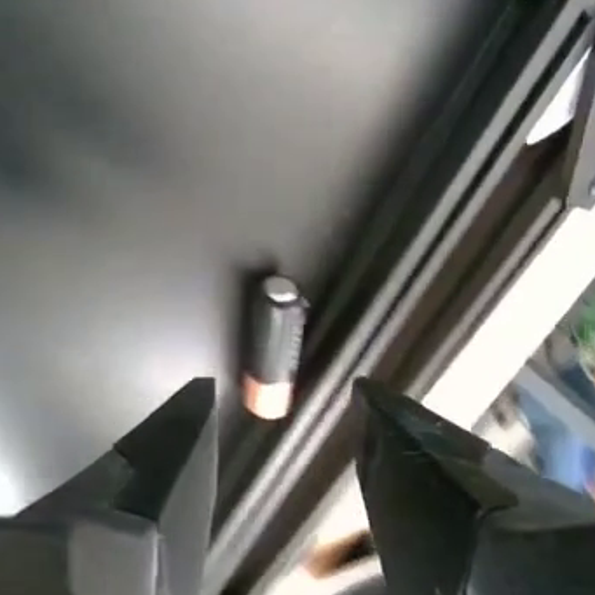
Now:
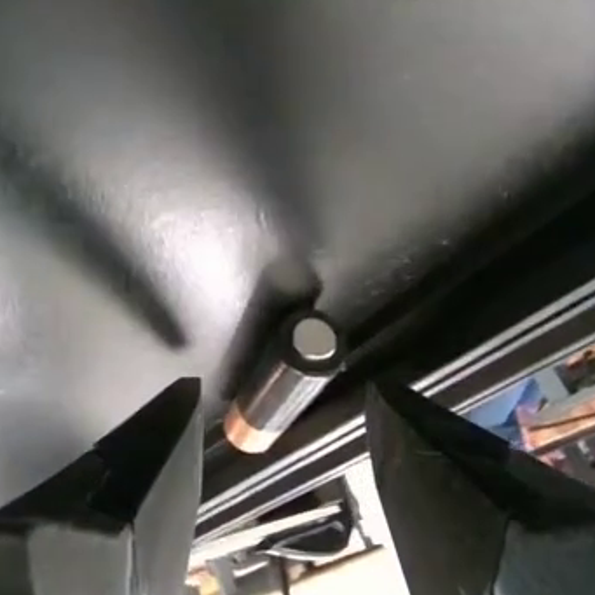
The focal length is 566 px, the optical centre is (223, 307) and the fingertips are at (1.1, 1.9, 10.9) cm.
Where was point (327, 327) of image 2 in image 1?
[286, 280]
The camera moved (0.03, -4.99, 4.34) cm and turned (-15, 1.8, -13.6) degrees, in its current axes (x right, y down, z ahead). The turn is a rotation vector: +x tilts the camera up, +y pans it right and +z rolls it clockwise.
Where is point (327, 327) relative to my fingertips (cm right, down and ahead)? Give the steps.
In image 1: (286, 280)
Lens distortion: small
With the camera's turn undone = (286, 280) rotated by (15, -1.8, 13.6) degrees = (293, 142)
Shift in y = 142 - 327 = -185 px
Pixels from centre = 142 - 307 = -165 px
Depth = (focal length * move down - pixels from centre * move ahead) / shift = (566 * (-4.99) - (-165) * 4.34) / (-185) = (-2824.34 - (-716.1)) / (-185) = -2108.24 / (-185) = 11.4 cm
Right of the camera = (x - centre x) * depth / focal length = (327 - 223) * 11.4 / 566 = 2.1 cm
Down from the camera = (y - centre y) * depth / focal length = (327 - 307) * 11.4 / 566 = 0.4 cm
From the fingertips = (right, down, depth) - fingertips = (2.1, 0.4, 11.4) - (1.1, 1.9, 10.9) = (1.0, -1.5, 0.5) cm
Would the fingertips close on that exact spot? maybe
